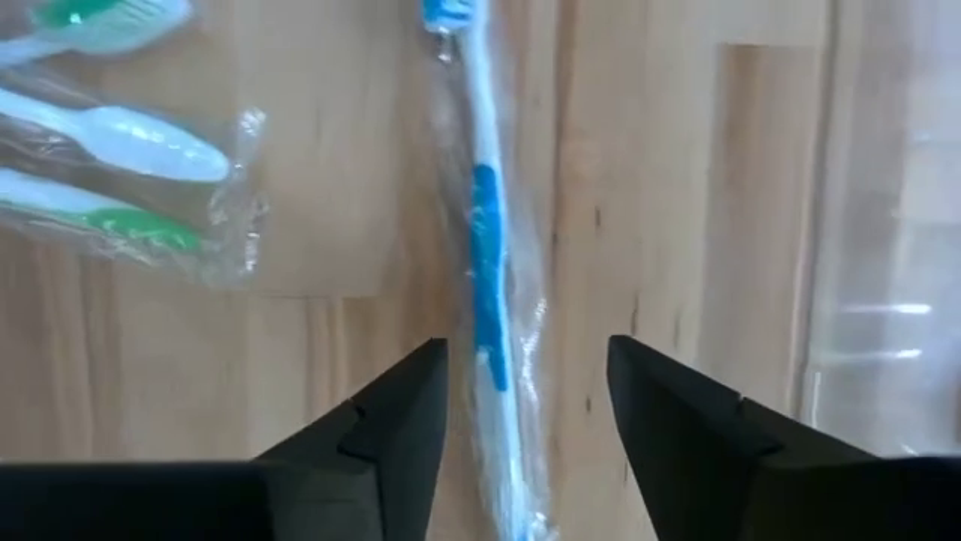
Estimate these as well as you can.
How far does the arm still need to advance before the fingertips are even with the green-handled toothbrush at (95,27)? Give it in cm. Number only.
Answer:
3.3
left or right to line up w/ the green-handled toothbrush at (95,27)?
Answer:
left
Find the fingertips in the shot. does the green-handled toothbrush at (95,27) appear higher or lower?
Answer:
higher
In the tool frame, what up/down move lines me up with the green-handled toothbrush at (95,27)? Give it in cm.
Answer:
7.0 up
